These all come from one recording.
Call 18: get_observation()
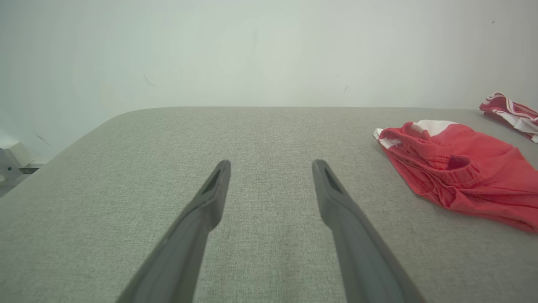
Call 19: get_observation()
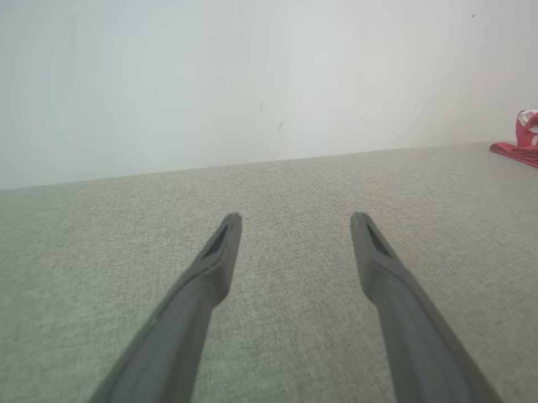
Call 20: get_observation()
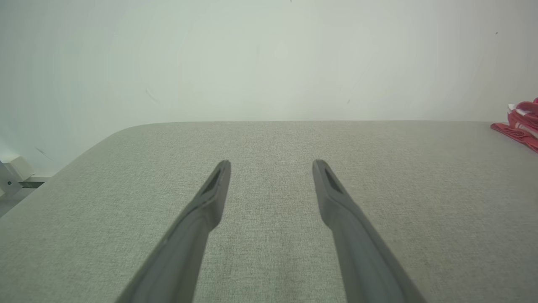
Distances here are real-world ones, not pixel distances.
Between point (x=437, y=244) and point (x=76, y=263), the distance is 0.360 m.
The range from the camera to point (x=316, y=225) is 0.219 m.
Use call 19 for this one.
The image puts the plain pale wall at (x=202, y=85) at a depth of 0.453 m.
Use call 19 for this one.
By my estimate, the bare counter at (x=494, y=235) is 0.191 m from the camera.
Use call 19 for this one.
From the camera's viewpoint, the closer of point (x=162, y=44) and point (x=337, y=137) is point (x=162, y=44).
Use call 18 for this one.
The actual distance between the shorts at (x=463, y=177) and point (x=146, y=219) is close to 0.328 m.
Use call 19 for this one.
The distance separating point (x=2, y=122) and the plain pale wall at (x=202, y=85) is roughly 0.283 m.
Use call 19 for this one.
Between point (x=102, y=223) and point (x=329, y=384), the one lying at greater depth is point (x=102, y=223).
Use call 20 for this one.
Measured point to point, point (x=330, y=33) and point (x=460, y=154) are 0.428 m apart.
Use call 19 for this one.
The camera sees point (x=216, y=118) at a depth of 0.480 m.
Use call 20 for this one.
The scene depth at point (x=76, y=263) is 0.188 m.
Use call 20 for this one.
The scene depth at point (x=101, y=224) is 0.224 m.
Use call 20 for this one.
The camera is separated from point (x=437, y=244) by 0.201 m.
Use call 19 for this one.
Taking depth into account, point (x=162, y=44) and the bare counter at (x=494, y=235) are 0.474 m apart.
